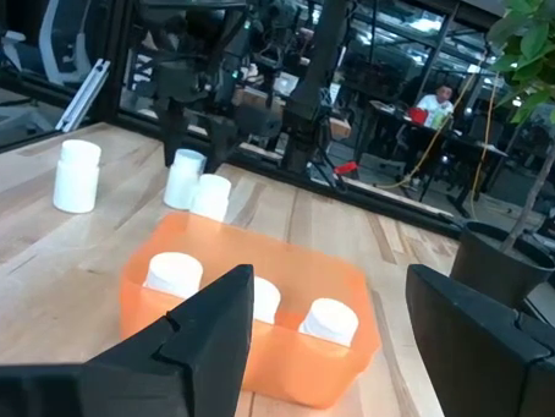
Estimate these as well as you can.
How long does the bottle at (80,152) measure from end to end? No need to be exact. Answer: 75 mm.
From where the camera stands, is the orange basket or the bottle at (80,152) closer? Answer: The orange basket.
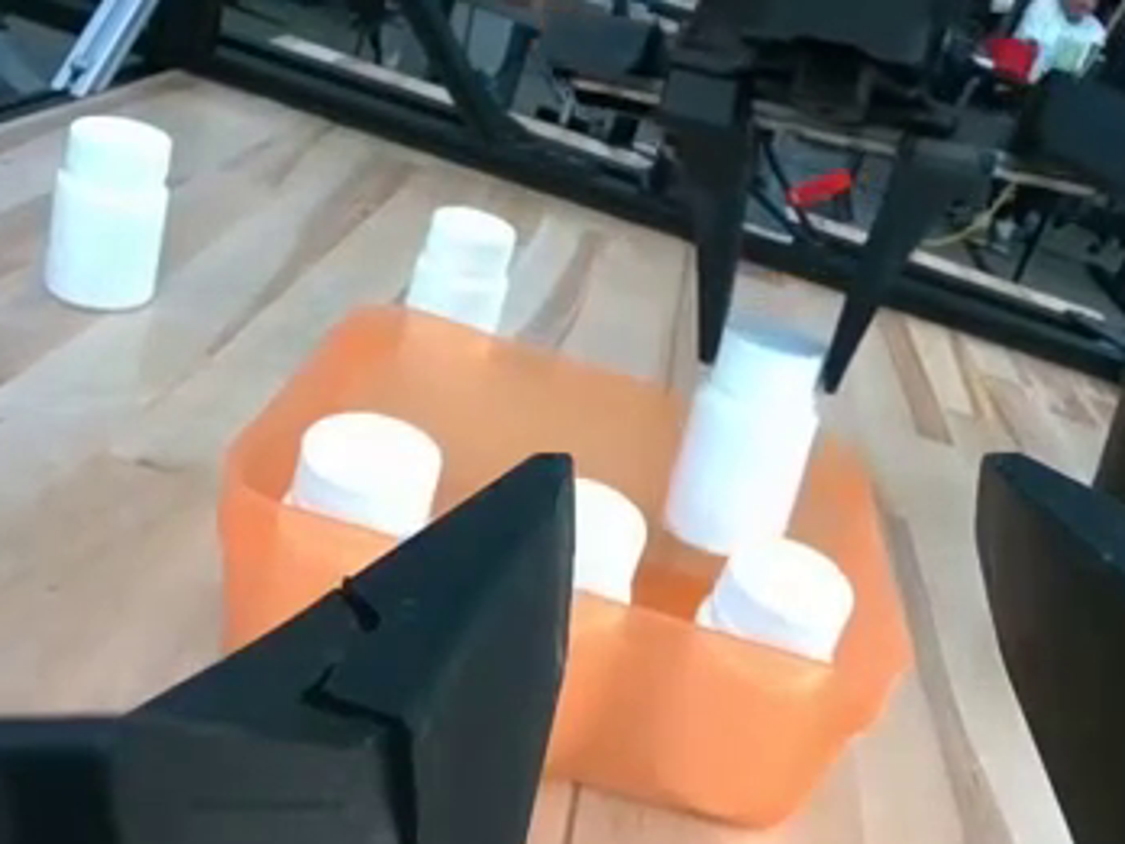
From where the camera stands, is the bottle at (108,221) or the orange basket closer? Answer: The orange basket.
